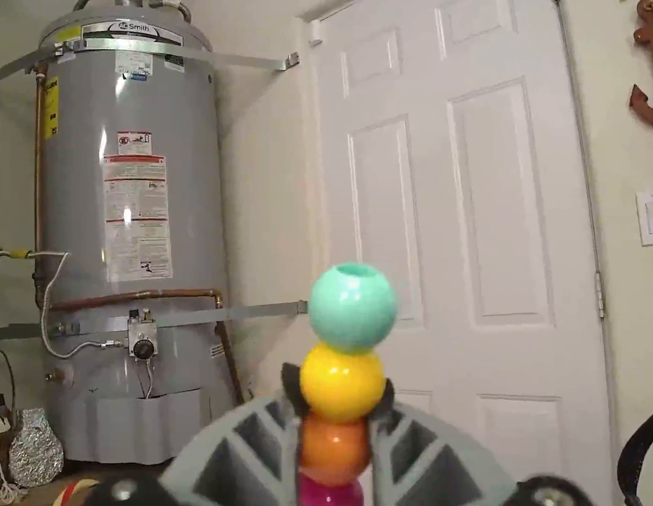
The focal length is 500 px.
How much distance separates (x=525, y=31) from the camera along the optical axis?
3.964 feet

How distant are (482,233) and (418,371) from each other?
17.05 inches

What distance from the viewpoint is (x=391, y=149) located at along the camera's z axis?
147.7cm

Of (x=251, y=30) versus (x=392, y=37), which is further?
(x=251, y=30)

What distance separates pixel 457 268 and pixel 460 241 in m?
0.075

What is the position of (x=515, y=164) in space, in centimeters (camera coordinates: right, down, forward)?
(47.8, -22.5, 122.9)

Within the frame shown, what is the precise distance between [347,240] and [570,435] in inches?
32.98

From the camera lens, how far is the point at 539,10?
1.180m

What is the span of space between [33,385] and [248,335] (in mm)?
744

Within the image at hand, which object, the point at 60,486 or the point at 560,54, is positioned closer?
the point at 560,54

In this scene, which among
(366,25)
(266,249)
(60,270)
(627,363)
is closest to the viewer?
(627,363)

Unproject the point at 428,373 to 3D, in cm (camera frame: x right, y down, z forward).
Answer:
(28.9, 34.0, 137.5)

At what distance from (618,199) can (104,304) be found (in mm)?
1352

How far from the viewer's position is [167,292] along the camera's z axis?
4.679 feet

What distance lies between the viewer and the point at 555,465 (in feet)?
3.718

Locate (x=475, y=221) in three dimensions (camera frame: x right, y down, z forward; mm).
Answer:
(398, -84, 1299)

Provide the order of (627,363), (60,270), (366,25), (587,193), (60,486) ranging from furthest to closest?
(366,25), (60,270), (60,486), (587,193), (627,363)

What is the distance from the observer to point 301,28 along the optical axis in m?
1.694

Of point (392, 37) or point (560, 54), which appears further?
point (392, 37)

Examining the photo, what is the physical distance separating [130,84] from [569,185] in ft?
4.259

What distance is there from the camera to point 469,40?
131.8cm

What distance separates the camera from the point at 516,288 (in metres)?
1.220

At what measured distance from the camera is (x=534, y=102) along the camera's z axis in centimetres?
119.6
